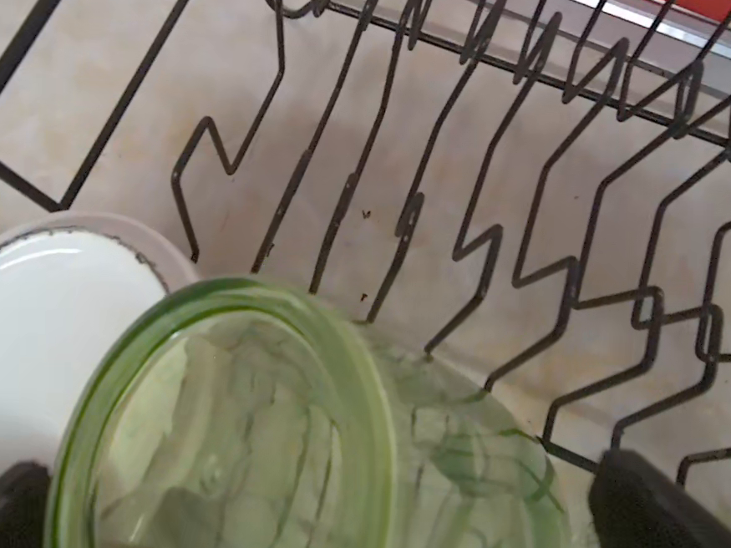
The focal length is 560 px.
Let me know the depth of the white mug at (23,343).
The camera sees the white mug at (23,343) at a depth of 14.0 centimeters.
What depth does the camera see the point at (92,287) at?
Along the camera's viewing axis, the point at (92,287) is 14.3 centimeters out.
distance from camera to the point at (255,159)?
In this image, the depth of the point at (255,159) is roughly 26.9 centimeters.
